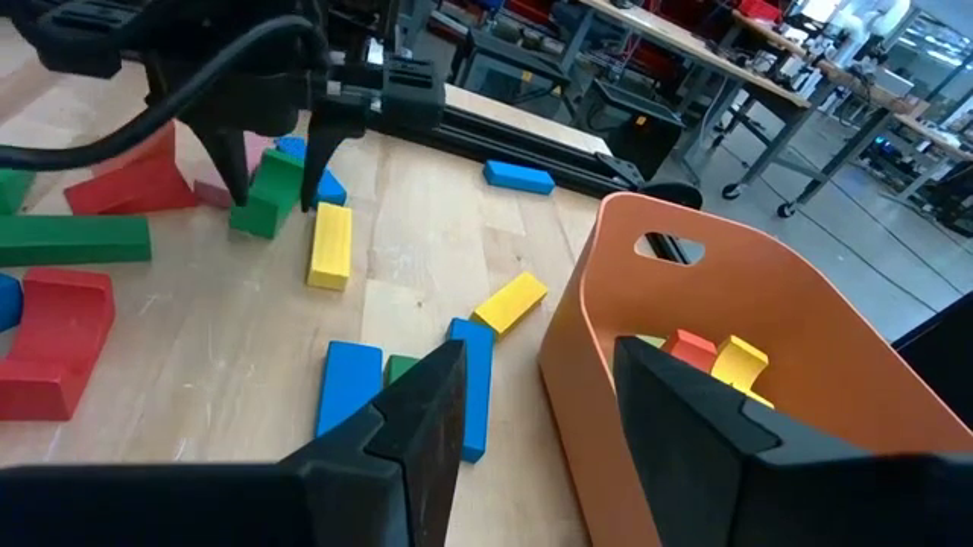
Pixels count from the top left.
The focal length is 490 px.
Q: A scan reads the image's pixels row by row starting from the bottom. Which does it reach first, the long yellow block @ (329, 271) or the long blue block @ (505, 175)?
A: the long yellow block
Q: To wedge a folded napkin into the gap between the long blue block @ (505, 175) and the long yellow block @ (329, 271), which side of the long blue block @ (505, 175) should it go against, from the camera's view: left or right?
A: left
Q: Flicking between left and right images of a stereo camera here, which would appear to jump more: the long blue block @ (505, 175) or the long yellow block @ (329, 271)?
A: the long yellow block
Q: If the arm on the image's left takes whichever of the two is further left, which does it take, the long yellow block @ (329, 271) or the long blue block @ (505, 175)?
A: the long yellow block
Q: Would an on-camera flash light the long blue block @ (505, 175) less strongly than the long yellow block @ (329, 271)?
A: yes
